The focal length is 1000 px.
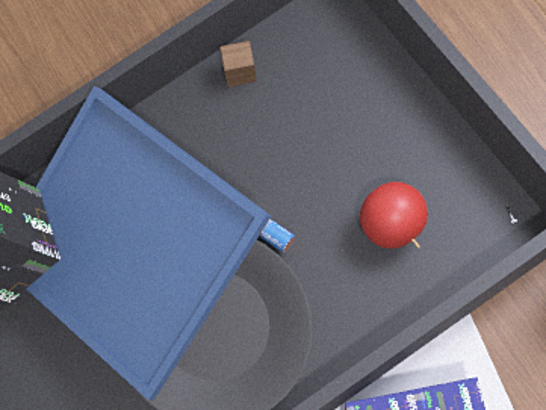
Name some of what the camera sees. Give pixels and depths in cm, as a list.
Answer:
- tray [138, 241]: 93.4 cm
- block [238, 64]: 104.5 cm

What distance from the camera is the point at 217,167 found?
1.052 metres

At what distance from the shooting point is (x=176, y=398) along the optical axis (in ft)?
3.115

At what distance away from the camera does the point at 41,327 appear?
1006 millimetres

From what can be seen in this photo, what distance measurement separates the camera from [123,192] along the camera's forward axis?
0.948 metres

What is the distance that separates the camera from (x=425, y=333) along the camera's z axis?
2.984ft

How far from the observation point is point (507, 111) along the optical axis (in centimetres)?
97.4

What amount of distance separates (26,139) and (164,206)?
17.6 centimetres

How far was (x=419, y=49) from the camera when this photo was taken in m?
1.046

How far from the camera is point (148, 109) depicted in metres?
1.079

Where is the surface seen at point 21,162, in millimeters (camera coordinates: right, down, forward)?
(-258, -43, 1030)

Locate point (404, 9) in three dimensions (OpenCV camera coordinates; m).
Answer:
(0.131, -0.194, 1.020)

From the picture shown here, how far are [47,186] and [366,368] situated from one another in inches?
14.09
